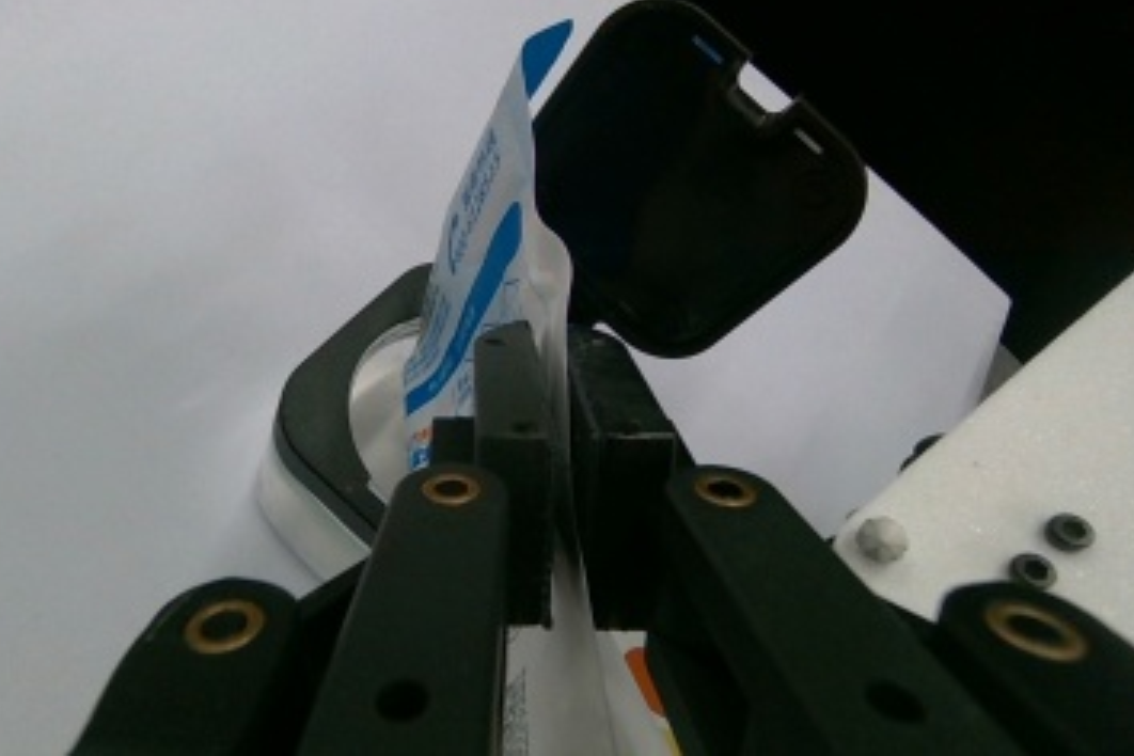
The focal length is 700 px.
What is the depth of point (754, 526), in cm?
6.9
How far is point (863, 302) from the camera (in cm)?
38.4
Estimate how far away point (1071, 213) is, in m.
0.59
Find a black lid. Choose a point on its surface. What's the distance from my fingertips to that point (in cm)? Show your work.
Where the fingertips would meet: at (536, 384), depth ≈ 11.2 cm
Black lid: at (696, 187), depth ≈ 16.3 cm
Forward = object depth - fingertip depth = 16.3 - 11.2 = 5.1 cm
Right of the fingertips ≈ 4.2 cm
Down from the fingertips ≈ -4.5 cm
Total distance = √(forward² + right² + down²) = √(5.1² + 4.2² + (-4.5)²) = 8.0 cm
